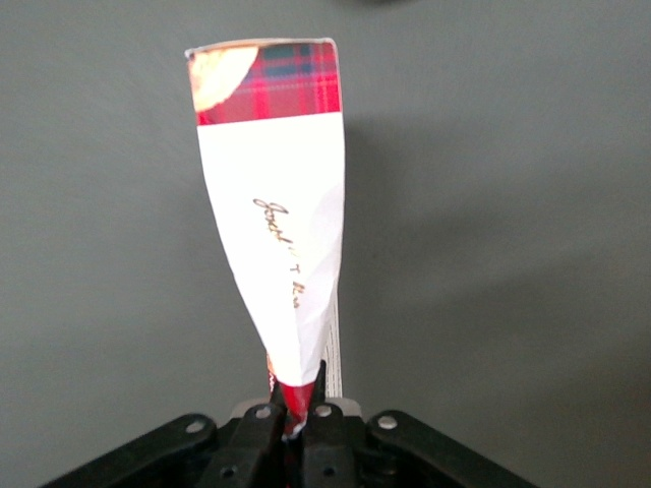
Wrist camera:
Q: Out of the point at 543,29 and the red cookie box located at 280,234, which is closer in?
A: the red cookie box located at 280,234
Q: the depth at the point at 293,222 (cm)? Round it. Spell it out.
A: ten centimetres
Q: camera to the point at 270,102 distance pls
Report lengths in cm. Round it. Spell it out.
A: ten centimetres
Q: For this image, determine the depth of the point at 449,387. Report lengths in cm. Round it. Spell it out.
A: twenty-eight centimetres
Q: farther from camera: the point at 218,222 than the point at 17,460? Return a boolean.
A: false
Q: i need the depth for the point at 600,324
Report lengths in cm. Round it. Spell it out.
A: twenty-seven centimetres
